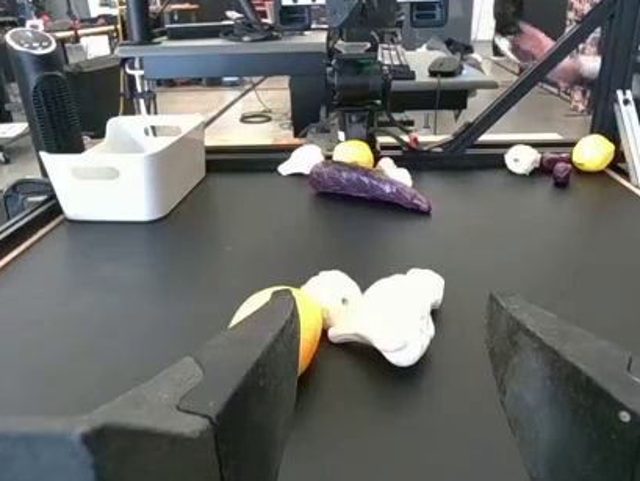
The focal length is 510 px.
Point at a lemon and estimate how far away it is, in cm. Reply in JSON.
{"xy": [352, 151], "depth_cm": 69.3}
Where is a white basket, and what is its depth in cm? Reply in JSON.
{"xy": [119, 182], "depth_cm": 58.2}
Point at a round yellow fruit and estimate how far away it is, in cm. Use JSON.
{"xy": [592, 155], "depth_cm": 69.6}
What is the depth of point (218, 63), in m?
1.062
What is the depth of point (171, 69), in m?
1.073
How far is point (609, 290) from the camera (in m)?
0.434
